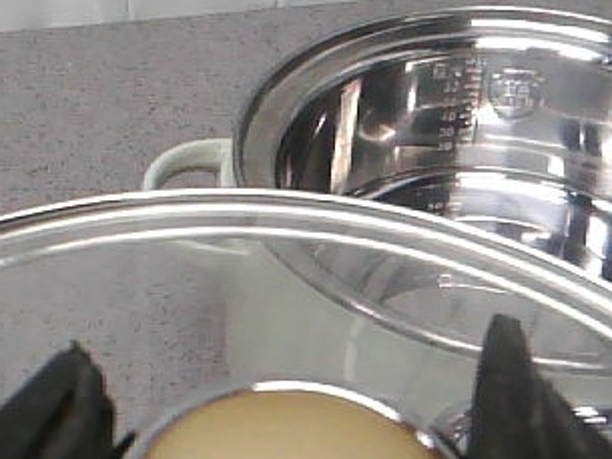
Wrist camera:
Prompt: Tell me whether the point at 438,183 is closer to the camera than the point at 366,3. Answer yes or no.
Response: yes

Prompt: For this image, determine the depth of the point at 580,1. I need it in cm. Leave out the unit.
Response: 78

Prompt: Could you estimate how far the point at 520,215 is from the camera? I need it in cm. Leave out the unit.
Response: 50

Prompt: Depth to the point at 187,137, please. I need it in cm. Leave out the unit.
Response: 63

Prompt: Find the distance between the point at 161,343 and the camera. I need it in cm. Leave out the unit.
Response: 46

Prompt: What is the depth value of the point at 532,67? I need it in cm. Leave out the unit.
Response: 48

